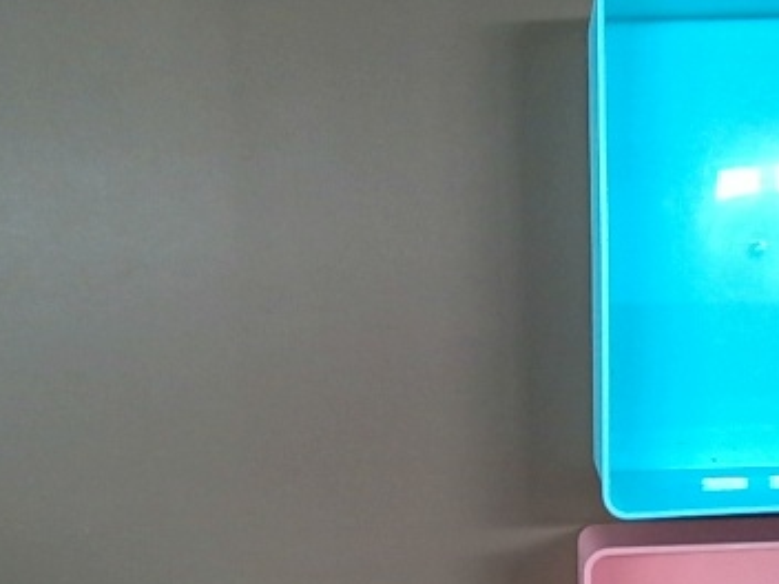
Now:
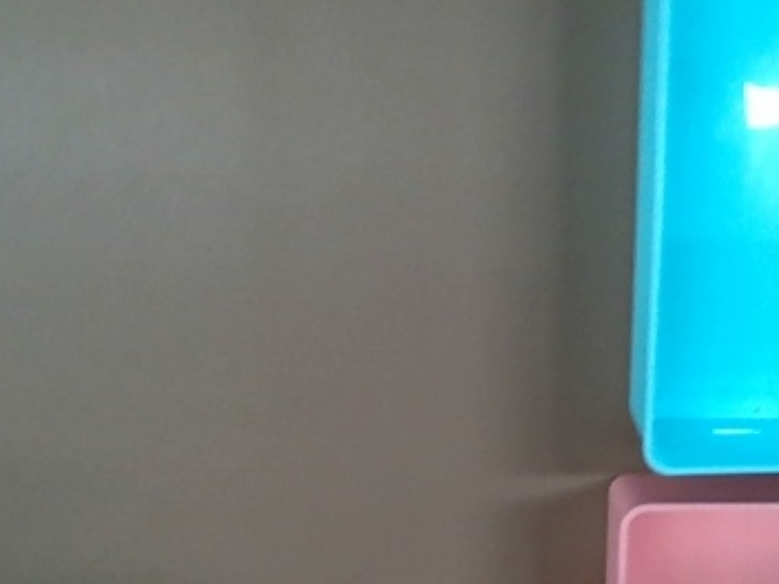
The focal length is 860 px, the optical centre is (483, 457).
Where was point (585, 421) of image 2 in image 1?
[552, 474]
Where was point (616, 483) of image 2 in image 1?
[584, 533]
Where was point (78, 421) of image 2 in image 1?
[75, 487]
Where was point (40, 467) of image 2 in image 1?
[39, 532]
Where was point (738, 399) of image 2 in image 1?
[695, 449]
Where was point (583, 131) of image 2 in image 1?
[539, 209]
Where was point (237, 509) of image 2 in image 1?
[226, 568]
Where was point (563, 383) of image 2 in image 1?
[530, 440]
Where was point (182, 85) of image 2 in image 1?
[173, 177]
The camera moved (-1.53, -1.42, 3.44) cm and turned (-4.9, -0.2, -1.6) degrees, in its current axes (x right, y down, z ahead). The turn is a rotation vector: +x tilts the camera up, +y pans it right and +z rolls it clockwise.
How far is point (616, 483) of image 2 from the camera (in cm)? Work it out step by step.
Match in image 1: (584, 533)
Lens distortion: small
Without the rotation = (584, 533) rotated by (4.9, 0.2, 1.6) degrees = (586, 462)
Shift in x = 586 − 616 = -30 px
Pixels from centre = 586 − 483 = 103 px
Depth = (focal length × move right − pixels from centre × move ahead) / shift = (860 × (-1.53) − 103 × 3.44) / (-30) = (-1315.8 − 354.32) / (-30) = -1670.12 / (-30) = 55.7 cm
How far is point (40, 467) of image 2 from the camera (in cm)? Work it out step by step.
Match in image 1: (39, 532)
Lens distortion: small
Without the rotation = (39, 532) rotated by (4.9, 0.2, 1.6) degrees = (43, 446)
Shift in y = 446 − 467 = -21 px
Pixels from centre = 446 − 457 = -11 px
Depth = (focal length × move down − pixels from centre × move ahead) / shift = (860 × (-1.42) − (-11) × 3.44) / (-21) = (-1221.2 − (-37.84)) / (-21) = -1183.36 / (-21) = 56.4 cm
